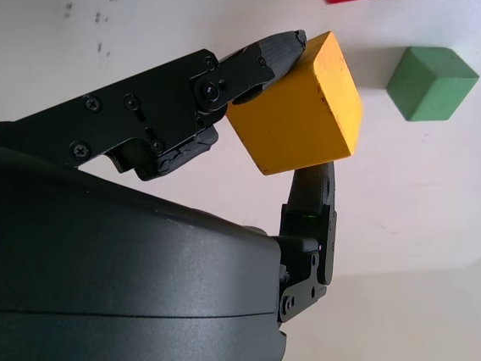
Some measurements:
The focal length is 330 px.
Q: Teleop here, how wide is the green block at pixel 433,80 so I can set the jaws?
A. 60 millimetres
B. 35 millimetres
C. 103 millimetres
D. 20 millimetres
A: A
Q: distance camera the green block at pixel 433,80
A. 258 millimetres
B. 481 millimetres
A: A
